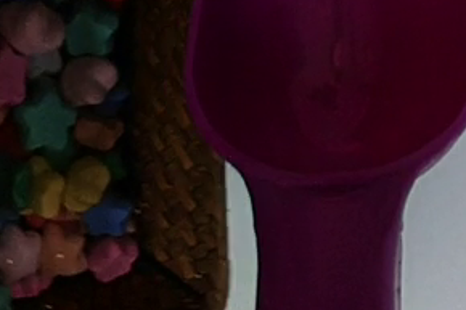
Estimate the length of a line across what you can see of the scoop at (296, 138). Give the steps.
Physical size ≈ 4.1 cm
Edge pixels: (206, 138), (457, 138)
Size in the image = 457 - 206 = 251 px
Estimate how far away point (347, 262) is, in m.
0.077
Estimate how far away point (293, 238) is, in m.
0.079
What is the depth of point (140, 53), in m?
0.197
